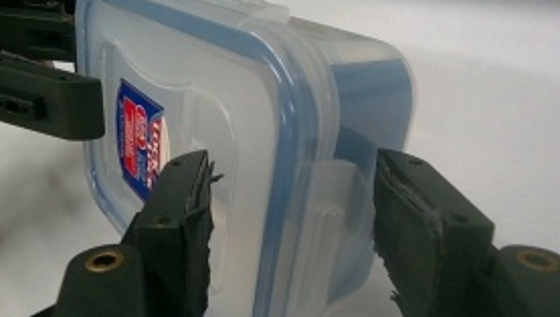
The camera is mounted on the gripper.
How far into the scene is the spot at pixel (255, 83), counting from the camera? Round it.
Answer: 4 in
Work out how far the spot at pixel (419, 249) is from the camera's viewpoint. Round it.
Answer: 3 in
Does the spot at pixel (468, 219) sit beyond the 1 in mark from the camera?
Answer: yes
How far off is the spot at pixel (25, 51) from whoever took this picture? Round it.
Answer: 8 in
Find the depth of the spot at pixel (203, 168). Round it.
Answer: 4 in
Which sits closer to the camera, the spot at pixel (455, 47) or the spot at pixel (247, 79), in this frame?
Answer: the spot at pixel (247, 79)
